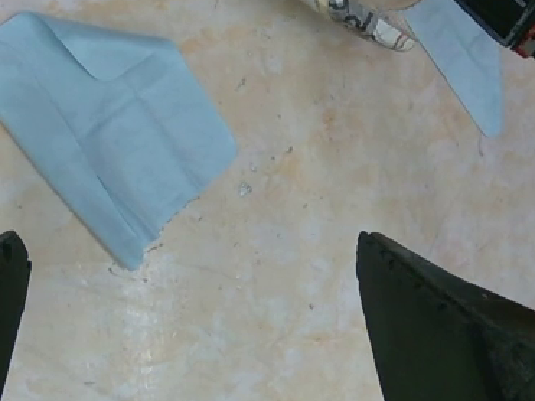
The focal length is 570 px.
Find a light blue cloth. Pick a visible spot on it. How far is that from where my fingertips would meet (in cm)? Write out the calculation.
Where the fingertips would meet: pixel (192, 248), depth ≈ 14.9 cm
Light blue cloth: pixel (101, 126), depth ≈ 30.3 cm
Forward = object depth - fingertip depth = 30.3 - 14.9 = 15.4 cm
Right of the fingertips ≈ -4.8 cm
Down from the fingertips ≈ -4.6 cm
Straight-line distance = √(forward² + right² + down²) = √(15.4² + (-4.8)² + (-4.6)²) = 16.8 cm
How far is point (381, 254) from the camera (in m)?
0.131
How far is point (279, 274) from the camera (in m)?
0.352
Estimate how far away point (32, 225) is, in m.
0.283
